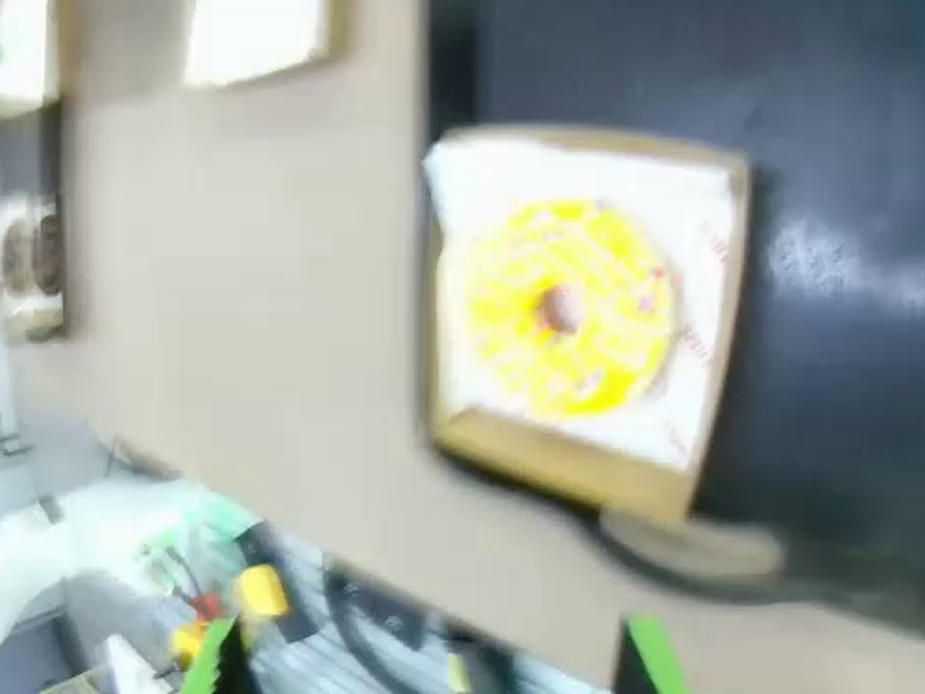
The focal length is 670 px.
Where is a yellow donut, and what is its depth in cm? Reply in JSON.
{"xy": [568, 285], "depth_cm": 25.1}
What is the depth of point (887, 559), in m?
0.229
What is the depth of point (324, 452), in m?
0.439
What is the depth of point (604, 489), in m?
0.268
